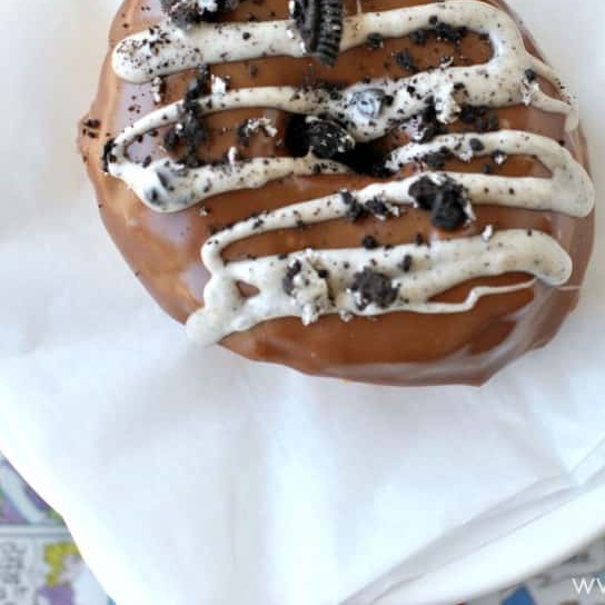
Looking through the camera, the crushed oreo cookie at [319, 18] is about 10.5 in away.
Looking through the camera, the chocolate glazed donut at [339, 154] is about 10.7 in away.
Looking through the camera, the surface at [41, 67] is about 11.7 in away.
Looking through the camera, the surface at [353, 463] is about 11.5 in away.
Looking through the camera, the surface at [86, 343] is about 11.5 in away.
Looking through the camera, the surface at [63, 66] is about 11.7 in away.
